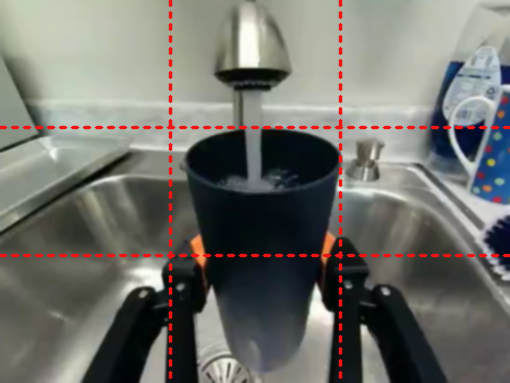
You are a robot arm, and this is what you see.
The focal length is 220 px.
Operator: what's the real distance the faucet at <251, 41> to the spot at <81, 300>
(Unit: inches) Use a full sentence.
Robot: Measured point to point, the faucet at <251, 41> and the spot at <81, 300> are 17.5 inches apart.
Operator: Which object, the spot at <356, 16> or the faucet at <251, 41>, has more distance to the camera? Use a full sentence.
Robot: Checking the spot at <356, 16> against the faucet at <251, 41>, the farther from the camera turns out to be the spot at <356, 16>.
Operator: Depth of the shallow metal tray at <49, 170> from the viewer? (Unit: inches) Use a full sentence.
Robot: From where the picture was taken, the shallow metal tray at <49, 170> is about 15.5 inches away.
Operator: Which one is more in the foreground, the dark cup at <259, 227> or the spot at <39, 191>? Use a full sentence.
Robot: Checking the dark cup at <259, 227> against the spot at <39, 191>, the one with less depth is the dark cup at <259, 227>.
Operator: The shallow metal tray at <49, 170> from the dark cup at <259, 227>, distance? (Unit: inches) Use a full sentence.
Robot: A string stretched from the shallow metal tray at <49, 170> to the dark cup at <259, 227> would measure 18.9 inches.
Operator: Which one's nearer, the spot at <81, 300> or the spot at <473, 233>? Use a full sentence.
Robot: Looking at the spot at <81, 300> and the spot at <473, 233>, the camera sits closer to the spot at <473, 233>.
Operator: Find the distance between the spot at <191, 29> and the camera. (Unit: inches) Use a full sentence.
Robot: From the viewpoint of this photo, the spot at <191, 29> is 15.4 inches away.
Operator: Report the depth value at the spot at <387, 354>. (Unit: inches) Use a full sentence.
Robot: The spot at <387, 354> has a depth from the camera of 4.0 inches.
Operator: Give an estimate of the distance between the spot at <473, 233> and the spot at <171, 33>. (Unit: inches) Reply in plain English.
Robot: Straight-line distance, the spot at <473, 233> to the spot at <171, 33>: 21.5 inches.
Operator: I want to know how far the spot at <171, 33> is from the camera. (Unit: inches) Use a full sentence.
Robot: The camera sees the spot at <171, 33> at a depth of 15.8 inches.
